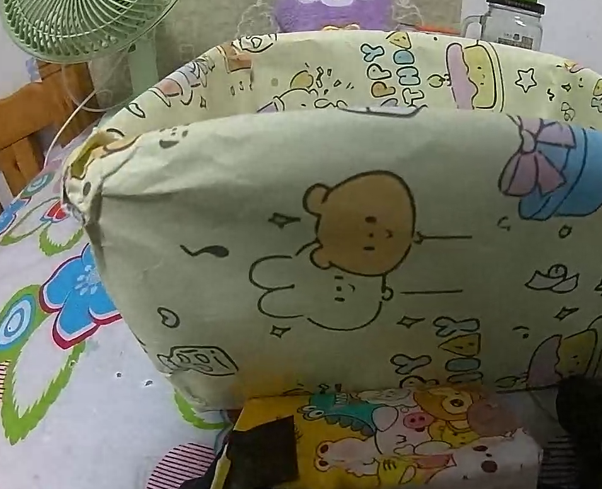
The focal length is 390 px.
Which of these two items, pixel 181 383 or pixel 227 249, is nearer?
pixel 227 249

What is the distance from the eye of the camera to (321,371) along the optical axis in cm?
10.0

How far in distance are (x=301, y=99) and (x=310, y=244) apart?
14.9cm

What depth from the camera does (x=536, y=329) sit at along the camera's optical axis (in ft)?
0.29

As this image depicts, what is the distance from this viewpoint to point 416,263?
7.4cm

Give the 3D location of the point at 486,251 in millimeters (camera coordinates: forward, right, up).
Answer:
(72, 37, 0)

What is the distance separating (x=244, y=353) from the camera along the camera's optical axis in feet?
0.31

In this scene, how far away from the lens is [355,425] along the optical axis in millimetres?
87

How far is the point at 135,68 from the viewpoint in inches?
16.36

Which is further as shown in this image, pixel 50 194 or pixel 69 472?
pixel 50 194

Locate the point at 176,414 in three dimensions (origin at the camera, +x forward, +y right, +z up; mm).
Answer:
(128, -48, -59)

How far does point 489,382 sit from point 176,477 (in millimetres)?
110

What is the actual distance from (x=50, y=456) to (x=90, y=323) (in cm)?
7.1

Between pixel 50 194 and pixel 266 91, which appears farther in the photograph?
pixel 50 194

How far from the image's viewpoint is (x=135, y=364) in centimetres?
14.9

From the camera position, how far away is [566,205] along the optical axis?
0.208 feet

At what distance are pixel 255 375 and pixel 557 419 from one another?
10.6 centimetres

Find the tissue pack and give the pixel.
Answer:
(384, 467)
